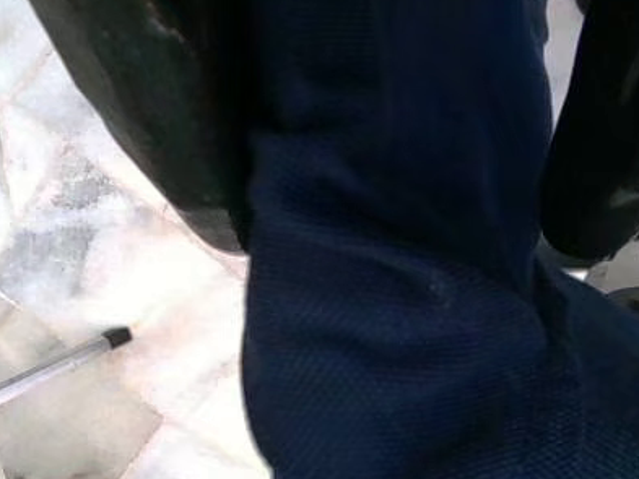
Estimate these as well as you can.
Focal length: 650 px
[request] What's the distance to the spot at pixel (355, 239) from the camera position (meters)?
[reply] I'd estimate 0.070 meters.
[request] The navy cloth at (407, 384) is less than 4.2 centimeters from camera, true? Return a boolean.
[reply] False
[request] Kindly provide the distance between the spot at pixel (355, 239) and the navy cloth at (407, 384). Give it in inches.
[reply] Estimated: 0.7 inches.
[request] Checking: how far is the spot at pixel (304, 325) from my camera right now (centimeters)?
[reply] Maybe 6.6 centimeters.
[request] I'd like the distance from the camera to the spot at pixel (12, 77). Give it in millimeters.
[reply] Estimated at 851 millimeters.
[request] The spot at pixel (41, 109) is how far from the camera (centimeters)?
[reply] Roughly 85.4 centimeters.
